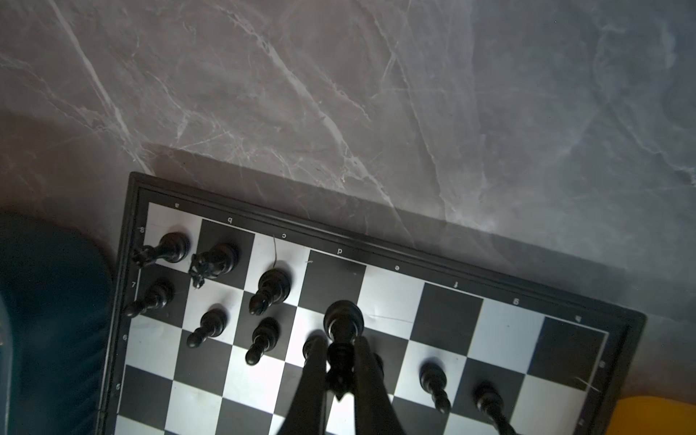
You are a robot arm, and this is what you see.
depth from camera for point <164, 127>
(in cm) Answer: ~17.2 cm.
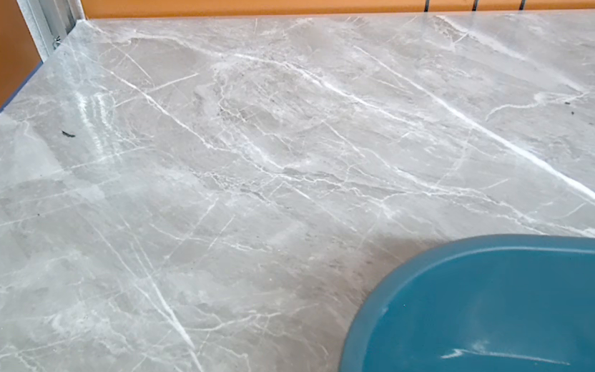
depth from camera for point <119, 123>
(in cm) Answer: ~31.1 cm.
